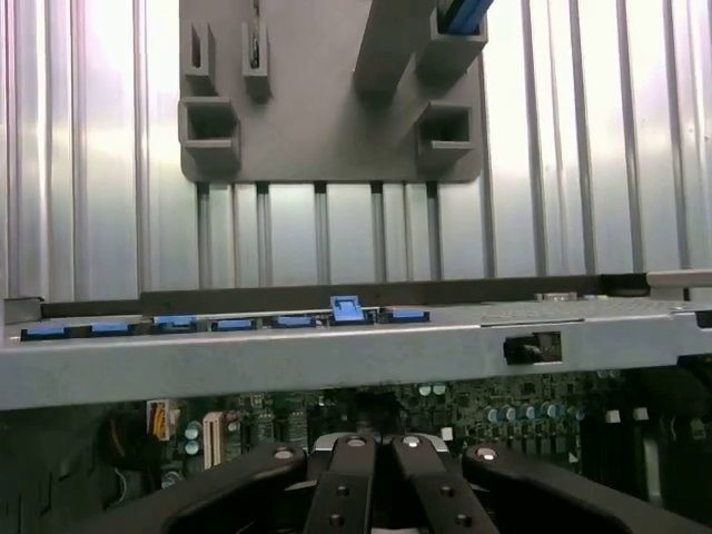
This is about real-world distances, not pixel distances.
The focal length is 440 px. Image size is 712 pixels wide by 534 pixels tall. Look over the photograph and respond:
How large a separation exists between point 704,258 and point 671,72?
14.9cm

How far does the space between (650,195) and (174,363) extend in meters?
0.359

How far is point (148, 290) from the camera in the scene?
0.941 feet

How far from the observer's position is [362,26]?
1.001ft

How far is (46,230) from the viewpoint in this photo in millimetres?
282

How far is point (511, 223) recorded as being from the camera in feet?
1.048

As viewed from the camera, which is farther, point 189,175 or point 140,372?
point 189,175

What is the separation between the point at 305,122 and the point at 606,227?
236mm

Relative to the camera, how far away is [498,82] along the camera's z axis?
0.324 m

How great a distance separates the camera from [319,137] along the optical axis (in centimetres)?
29.9

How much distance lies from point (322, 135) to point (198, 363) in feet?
0.694

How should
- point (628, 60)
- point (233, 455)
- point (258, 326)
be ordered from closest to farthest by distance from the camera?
point (258, 326)
point (233, 455)
point (628, 60)

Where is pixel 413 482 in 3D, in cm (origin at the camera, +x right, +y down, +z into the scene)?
(1.2, 4.2, 8.8)

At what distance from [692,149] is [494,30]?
7.19 inches

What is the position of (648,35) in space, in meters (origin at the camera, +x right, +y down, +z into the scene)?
(0.232, -0.188, 0.343)

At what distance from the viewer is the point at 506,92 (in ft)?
1.065

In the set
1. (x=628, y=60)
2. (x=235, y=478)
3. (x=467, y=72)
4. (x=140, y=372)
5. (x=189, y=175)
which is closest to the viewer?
(x=235, y=478)

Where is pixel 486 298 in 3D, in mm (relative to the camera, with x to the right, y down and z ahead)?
(89, 18, 295)

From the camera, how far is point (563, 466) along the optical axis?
0.958ft

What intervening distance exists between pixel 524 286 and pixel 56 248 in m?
0.312

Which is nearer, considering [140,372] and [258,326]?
[140,372]

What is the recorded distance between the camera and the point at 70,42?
0.947 feet

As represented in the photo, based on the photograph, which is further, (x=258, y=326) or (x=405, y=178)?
(x=405, y=178)
